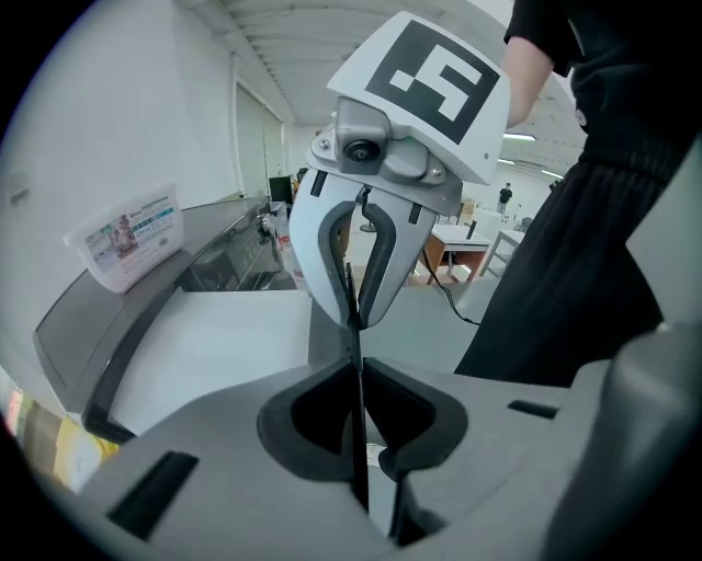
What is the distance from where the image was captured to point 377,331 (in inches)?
41.10

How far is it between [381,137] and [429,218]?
6.5cm

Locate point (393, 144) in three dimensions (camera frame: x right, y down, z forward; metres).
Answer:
(0.028, -0.092, 0.094)

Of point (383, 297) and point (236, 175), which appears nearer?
point (383, 297)

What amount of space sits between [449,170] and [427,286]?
145.5cm

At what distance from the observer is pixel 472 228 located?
116.4 cm

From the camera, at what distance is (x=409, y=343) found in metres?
0.977

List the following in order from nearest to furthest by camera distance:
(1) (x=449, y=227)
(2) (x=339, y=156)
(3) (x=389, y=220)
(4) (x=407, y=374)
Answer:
(4) (x=407, y=374)
(2) (x=339, y=156)
(3) (x=389, y=220)
(1) (x=449, y=227)

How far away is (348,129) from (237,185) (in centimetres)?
219.2

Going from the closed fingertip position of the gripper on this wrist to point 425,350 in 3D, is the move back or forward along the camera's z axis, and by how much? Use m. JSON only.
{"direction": "forward", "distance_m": 0.832}

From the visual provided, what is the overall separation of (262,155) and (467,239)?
3.503m

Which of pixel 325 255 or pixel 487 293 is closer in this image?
pixel 325 255

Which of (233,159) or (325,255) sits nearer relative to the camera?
(325,255)

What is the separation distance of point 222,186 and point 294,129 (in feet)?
12.860

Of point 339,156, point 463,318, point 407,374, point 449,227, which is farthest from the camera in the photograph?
point 449,227

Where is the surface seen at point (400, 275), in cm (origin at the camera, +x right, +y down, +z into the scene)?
(3.7, -0.1, 12.2)

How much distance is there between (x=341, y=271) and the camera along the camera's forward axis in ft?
0.414

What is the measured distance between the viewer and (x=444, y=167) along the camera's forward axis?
101 millimetres

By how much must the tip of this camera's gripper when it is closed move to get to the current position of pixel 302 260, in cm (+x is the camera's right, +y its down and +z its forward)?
(-4.5, -6.6, 0.8)

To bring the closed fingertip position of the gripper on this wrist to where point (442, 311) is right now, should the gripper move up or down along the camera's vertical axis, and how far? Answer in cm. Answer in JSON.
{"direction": "down", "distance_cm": 21.8}

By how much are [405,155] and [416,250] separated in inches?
2.72

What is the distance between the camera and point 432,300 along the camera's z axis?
4.200 feet

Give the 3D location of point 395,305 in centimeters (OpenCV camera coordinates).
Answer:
(32.8, 21.3, 123.1)

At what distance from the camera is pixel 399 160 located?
3.80 inches

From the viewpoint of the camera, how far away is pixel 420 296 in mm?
1314

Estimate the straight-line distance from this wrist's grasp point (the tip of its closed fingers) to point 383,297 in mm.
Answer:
44

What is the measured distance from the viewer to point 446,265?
4.908ft
